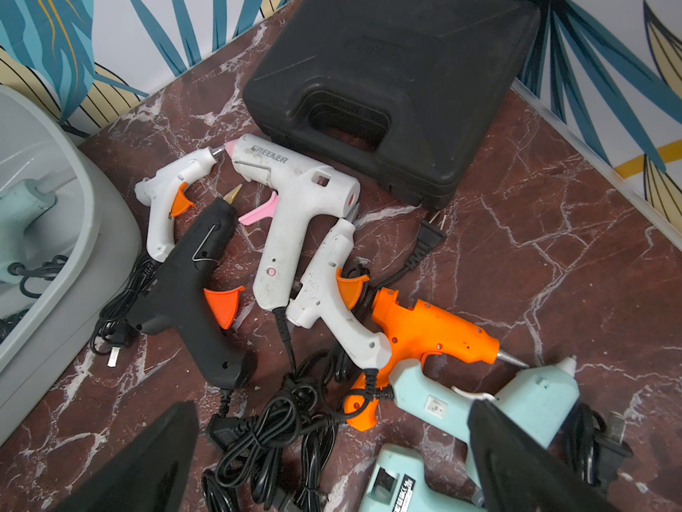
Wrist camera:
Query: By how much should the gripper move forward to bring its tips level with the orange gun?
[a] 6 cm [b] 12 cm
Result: [b] 12 cm
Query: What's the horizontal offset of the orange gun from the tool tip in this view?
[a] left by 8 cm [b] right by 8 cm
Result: [b] right by 8 cm
